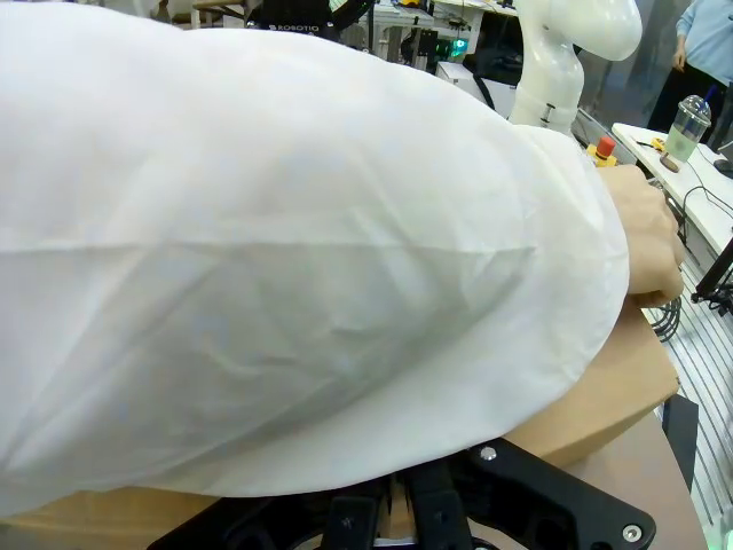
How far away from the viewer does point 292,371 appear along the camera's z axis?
0.071 metres

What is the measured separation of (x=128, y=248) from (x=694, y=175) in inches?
45.39

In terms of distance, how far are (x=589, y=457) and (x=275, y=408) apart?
0.279 metres

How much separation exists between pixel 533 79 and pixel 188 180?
0.685m

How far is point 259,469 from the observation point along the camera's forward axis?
0.077 meters

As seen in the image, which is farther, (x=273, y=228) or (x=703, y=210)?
(x=703, y=210)

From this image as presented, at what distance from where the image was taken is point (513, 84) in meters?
1.862

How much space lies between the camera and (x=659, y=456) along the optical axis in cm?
25.4

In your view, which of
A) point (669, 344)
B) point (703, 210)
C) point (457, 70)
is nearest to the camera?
point (669, 344)

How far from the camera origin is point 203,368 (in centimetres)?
6.3

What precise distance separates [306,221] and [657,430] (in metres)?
0.355

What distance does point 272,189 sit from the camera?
6.4 cm

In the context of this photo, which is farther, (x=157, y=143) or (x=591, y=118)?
(x=591, y=118)

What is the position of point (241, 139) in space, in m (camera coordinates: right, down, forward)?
(-0.020, -0.023, 0.064)

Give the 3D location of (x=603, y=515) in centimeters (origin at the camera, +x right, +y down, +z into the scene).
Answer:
(4.8, 4.8, 6.4)

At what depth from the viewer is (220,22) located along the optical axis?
3.335 metres

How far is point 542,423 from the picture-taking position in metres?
0.169

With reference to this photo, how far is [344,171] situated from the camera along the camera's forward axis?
0.226 feet

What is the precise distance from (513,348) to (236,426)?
6.4cm

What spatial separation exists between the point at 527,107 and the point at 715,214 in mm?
531

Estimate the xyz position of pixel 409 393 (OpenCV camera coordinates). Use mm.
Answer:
(10, 24, 86)

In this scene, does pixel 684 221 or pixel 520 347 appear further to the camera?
pixel 684 221

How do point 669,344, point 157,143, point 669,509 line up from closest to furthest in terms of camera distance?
point 157,143
point 669,509
point 669,344
